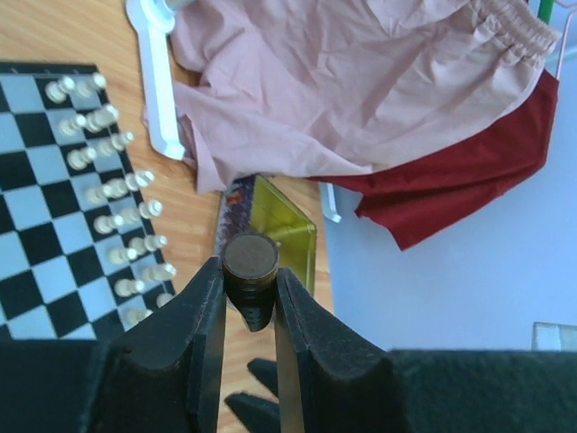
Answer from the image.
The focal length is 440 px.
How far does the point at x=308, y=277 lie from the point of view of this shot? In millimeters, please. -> around 660 millimeters
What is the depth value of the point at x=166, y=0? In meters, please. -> around 0.502 meters
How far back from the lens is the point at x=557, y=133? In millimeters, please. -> around 739 millimeters
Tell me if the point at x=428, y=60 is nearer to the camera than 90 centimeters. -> yes
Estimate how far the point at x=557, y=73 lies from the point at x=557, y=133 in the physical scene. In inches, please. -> around 4.0 inches
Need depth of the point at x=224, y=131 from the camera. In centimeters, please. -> around 54.6 centimeters
